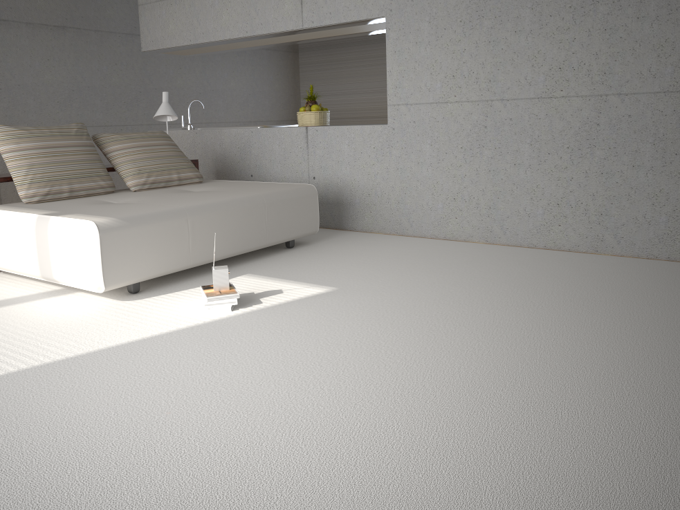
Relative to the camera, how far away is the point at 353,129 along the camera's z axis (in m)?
5.69

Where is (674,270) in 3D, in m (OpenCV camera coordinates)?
(2.23, 0.10, 4.08)

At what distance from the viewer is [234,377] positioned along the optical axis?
2.65 m

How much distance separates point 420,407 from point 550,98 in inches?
124

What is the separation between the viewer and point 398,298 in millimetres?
3683

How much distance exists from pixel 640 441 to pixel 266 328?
1835 millimetres

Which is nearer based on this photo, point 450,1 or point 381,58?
point 450,1

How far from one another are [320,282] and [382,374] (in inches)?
60.3

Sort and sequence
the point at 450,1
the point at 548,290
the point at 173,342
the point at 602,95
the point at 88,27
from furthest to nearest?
the point at 88,27, the point at 450,1, the point at 602,95, the point at 548,290, the point at 173,342

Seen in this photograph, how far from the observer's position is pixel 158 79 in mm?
8525

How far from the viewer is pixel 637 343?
9.38 feet

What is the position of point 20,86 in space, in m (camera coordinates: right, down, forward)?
(-3.72, -1.95, 7.01)

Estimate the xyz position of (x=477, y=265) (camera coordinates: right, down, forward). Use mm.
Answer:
(991, 73, 4413)

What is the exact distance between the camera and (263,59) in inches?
401

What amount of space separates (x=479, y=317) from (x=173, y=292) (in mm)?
1954

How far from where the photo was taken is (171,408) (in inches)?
94.1

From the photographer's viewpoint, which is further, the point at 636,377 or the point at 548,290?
the point at 548,290

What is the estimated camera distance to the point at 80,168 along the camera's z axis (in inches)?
192

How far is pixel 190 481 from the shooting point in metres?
1.92

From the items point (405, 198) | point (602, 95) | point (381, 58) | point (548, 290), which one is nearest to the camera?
point (548, 290)

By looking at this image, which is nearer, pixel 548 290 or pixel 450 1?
pixel 548 290

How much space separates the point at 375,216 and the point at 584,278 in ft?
7.32

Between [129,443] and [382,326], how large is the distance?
4.71ft
